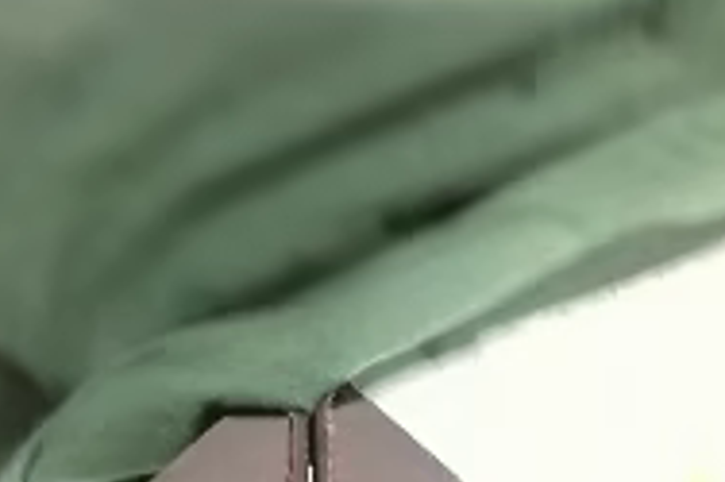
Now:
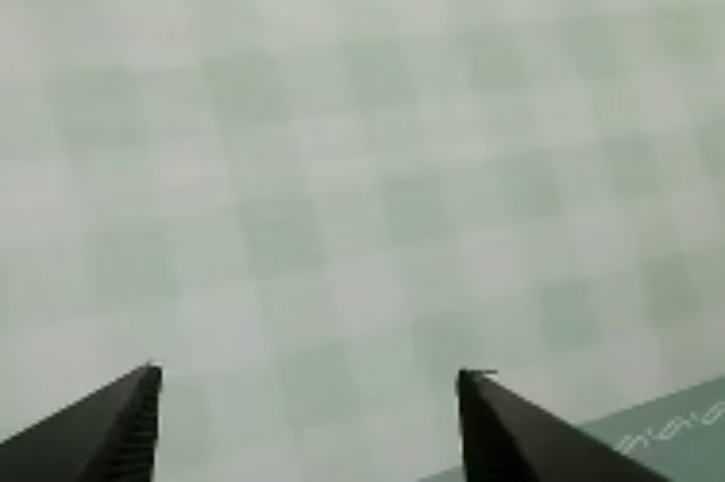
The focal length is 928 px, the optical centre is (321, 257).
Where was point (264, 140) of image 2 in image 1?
out of view
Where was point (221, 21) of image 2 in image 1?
out of view
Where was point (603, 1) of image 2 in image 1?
out of view
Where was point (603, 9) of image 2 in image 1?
out of view
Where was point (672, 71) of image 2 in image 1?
out of view
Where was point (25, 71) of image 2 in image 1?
out of view
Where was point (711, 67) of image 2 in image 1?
out of view
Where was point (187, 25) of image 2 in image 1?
out of view
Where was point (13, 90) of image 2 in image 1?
out of view
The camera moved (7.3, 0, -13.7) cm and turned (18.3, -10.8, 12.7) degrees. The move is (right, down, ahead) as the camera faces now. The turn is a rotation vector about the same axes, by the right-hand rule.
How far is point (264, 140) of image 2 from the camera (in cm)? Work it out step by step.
Match in image 1: out of view, so can't triangulate
Estimated depth ≈ 46.8 cm
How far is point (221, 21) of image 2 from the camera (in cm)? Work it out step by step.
Match in image 1: out of view, so can't triangulate
Estimated depth ≈ 47.2 cm
